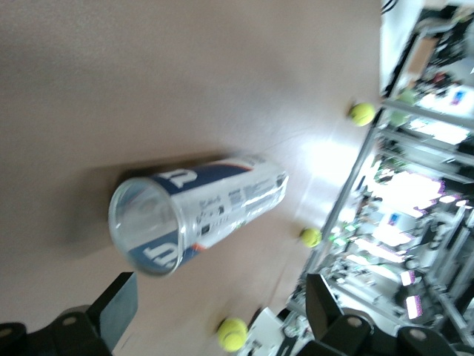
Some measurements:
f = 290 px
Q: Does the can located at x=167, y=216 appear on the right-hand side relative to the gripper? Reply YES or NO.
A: NO
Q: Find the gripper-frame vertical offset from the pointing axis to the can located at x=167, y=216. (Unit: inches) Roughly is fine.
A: Up: 1 inch
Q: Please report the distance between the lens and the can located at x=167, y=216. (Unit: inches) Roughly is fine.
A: 9 inches
